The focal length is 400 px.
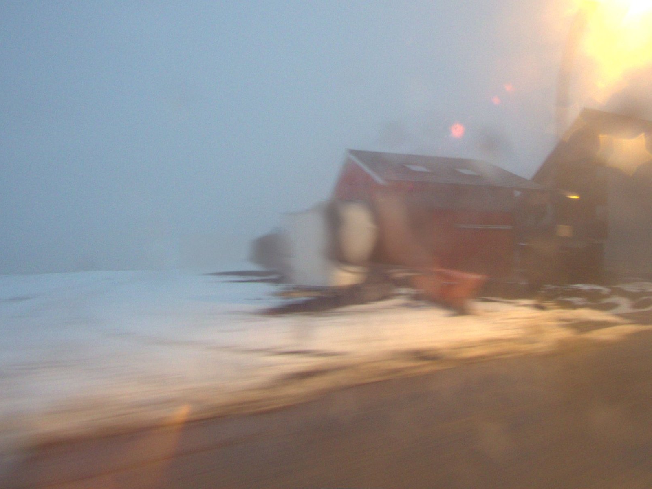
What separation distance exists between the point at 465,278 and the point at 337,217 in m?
3.25

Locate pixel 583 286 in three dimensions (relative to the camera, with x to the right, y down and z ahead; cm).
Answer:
(979, 154, 1475)

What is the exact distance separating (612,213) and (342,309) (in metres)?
24.4

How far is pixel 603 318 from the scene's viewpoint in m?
7.85

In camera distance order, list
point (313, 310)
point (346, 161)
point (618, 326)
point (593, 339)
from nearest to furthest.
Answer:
point (593, 339)
point (618, 326)
point (313, 310)
point (346, 161)

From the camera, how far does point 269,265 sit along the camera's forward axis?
20.3m

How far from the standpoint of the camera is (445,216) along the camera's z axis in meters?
20.5

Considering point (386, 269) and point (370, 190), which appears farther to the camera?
point (370, 190)

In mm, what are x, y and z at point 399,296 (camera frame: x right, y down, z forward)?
(2069, 1392, 11189)

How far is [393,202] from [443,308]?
11302 millimetres

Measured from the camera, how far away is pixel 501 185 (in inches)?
835

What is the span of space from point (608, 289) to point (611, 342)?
9215 millimetres

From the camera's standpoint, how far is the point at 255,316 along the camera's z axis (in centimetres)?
884

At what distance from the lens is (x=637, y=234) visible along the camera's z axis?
920 inches

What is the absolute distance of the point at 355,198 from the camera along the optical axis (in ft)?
67.2

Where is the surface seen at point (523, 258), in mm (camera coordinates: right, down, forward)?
(8538, 606, 16925)

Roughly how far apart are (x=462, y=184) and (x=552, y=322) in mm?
15305

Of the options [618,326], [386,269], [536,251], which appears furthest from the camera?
[536,251]

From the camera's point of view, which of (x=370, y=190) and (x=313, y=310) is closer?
(x=313, y=310)

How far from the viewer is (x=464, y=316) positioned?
7996mm

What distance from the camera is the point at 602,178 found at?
25.9 m

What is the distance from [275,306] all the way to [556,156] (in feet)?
24.8
